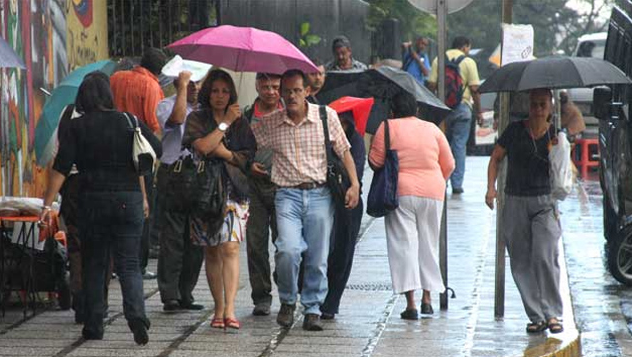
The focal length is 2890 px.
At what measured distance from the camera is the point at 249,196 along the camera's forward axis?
64.2 ft

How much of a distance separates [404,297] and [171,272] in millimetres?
2372

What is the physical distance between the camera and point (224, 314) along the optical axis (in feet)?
60.7

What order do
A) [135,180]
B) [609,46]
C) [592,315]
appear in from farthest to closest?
[609,46] > [592,315] > [135,180]

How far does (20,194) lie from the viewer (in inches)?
942

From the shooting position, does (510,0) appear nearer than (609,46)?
Yes

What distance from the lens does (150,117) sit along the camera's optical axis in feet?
71.7

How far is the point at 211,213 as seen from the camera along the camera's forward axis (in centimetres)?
1825

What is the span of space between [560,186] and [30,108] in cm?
695

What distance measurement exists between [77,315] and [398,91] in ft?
9.45

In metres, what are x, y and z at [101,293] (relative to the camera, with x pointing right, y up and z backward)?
(-1.31, -0.70, -17.61)

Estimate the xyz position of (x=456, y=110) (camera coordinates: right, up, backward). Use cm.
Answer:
(178, 86, -3656)

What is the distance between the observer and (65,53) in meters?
26.3

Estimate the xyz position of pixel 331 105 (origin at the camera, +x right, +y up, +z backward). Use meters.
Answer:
(0.11, 0.51, -20.17)

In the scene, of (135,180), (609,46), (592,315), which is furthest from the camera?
(609,46)

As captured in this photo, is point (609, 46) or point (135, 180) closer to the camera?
point (135, 180)

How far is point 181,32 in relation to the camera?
30.3 meters

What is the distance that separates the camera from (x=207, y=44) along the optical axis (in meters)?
18.9

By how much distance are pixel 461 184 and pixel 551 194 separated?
18.7m

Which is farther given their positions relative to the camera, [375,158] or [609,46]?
[609,46]

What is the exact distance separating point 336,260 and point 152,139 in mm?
2484

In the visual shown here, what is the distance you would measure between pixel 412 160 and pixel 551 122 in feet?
3.45

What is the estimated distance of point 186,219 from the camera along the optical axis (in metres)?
19.7
